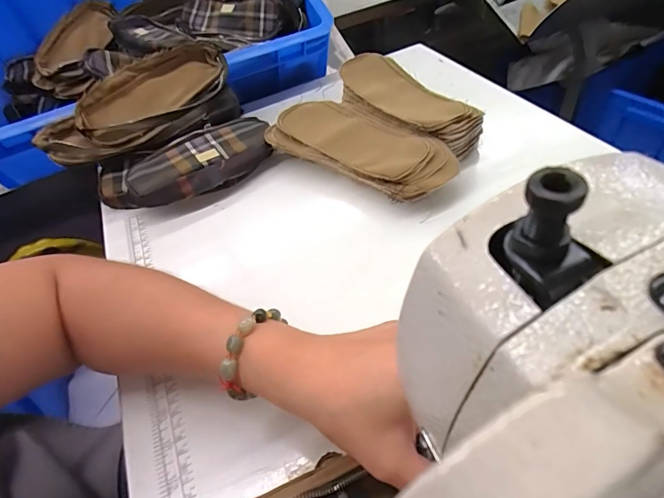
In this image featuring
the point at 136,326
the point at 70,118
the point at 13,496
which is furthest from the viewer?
the point at 70,118

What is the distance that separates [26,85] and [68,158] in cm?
30.7

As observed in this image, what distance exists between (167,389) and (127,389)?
0.032 metres

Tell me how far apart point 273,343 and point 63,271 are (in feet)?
0.579

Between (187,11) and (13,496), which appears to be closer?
(13,496)

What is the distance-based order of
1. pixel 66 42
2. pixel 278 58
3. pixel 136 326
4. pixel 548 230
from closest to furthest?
1. pixel 548 230
2. pixel 136 326
3. pixel 278 58
4. pixel 66 42

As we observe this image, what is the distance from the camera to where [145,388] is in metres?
0.318

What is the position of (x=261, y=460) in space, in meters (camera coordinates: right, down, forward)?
(-0.048, 0.143, 0.273)

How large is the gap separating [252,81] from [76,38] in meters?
0.334

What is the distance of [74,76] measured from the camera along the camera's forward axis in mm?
607

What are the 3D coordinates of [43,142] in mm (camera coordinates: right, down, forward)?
(-328, -121, 461)

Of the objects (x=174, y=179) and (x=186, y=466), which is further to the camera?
(x=174, y=179)

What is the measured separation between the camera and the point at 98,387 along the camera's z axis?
0.716m

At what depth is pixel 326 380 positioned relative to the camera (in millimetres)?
229

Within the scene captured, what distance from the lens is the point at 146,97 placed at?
0.502m

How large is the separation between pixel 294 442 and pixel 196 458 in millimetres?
69

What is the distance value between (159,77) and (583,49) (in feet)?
3.713

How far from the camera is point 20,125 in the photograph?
48.1cm

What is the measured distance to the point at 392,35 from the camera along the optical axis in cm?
97.7

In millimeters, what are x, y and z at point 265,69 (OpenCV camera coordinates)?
(-96, -260, 587)

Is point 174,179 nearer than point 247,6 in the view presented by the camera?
Yes

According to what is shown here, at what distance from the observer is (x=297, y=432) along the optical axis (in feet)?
0.921

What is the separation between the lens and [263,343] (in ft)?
0.819
